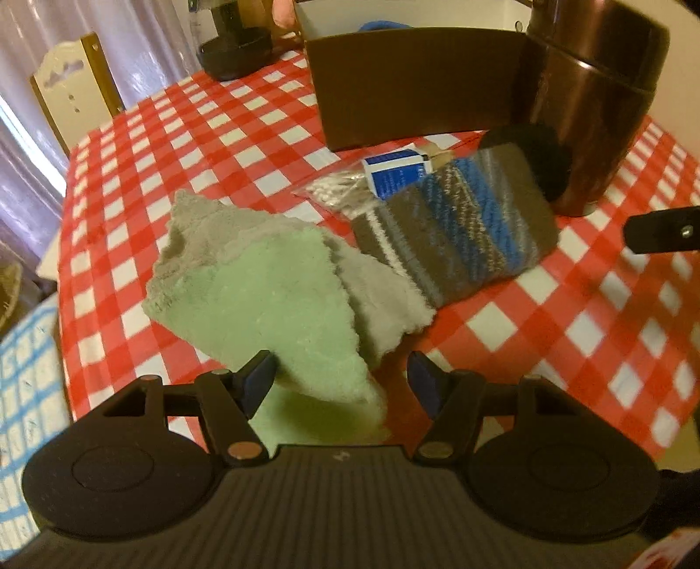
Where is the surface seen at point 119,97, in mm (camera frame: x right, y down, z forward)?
(-617, -499, 649)

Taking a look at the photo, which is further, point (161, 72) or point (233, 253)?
point (161, 72)

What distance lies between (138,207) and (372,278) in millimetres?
271

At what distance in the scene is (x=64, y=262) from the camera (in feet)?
0.90

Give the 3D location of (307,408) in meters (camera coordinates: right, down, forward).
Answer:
(-0.016, 0.063, 0.150)

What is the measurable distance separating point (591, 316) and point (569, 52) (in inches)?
7.42

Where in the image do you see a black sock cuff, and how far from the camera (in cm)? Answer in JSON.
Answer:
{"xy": [538, 153], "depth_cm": 19.7}

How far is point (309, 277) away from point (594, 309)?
0.700 feet

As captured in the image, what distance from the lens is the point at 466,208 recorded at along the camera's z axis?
0.21 metres

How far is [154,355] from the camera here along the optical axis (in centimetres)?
21.4

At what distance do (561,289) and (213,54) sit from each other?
20.96 inches

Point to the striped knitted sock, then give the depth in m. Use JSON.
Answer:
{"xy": [463, 228], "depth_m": 0.207}

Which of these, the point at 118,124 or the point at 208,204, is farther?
the point at 118,124

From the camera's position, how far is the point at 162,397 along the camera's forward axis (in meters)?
0.08

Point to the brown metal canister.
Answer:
(595, 88)

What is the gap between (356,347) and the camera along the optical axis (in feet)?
0.44

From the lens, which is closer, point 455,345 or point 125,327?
point 455,345

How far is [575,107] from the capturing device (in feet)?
0.52

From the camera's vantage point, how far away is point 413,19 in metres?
0.37

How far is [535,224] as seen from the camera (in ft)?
0.67
